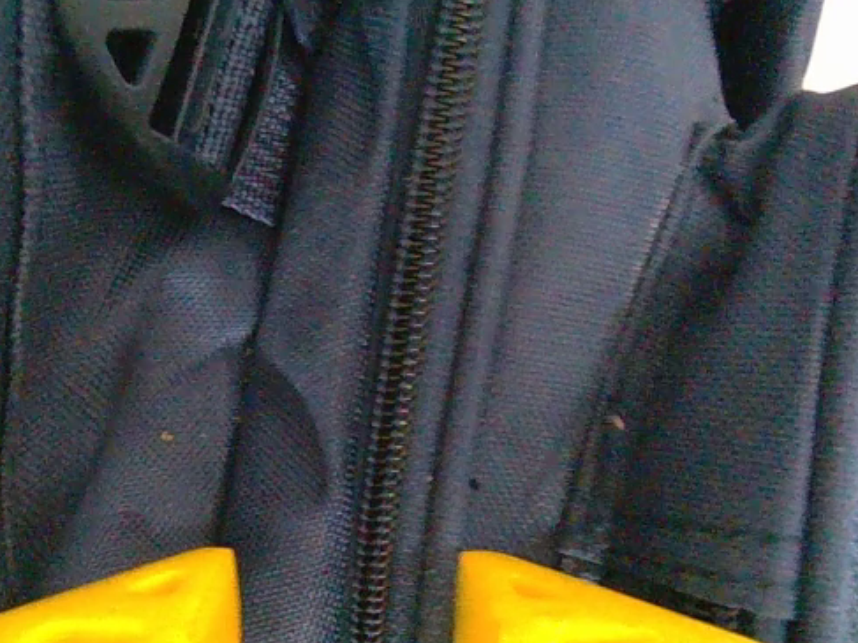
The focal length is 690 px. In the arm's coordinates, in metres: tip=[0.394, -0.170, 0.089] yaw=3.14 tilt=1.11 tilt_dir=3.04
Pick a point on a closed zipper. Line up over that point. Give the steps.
Closed zipper: pixel (388, 478)
Spot straight below the gripper: (348, 585)
Offset right in the image ≈ 0.005 m
Offset up in the image ≈ 0.018 m
Image right, in the arm's axes = (cos(yaw), sin(yaw)) = (cos(3.14), sin(3.14)) = (-1.000, 0.002)
Image up, in the arm's axes = (-sin(yaw), cos(yaw)) = (-0.002, -1.000)
Move = offset right × image right + offset up × image up = 0.005 × (-1.000, 0.002) + 0.018 × (-0.002, -1.000) = (-0.005, -0.018) m
New position = tip + move = (0.394, -0.170) + (-0.005, -0.018) = (0.389, -0.188) m
Distance to move = √((-0.005)² + (-0.018)²) = 0.019 m
Lined up before the move (within 0.02 m)? 0.019 < 0.02, so yes
